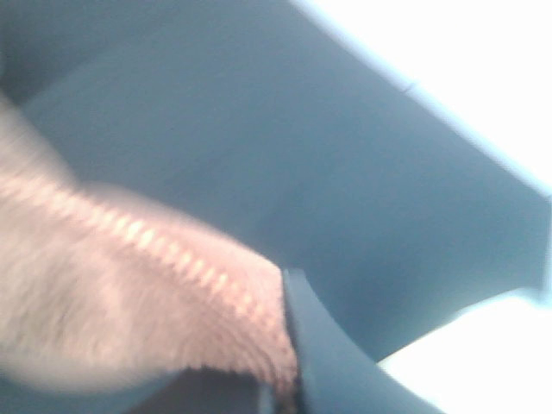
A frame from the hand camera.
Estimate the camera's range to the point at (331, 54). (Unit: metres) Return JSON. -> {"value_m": 0.685}
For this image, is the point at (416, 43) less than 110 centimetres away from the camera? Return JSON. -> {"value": true}
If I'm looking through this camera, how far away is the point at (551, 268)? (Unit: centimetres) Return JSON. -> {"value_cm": 65.7}
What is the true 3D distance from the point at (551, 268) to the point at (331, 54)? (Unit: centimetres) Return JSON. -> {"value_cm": 46.8}
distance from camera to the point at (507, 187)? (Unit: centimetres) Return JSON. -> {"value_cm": 69.6}
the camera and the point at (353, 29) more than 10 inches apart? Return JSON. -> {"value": true}
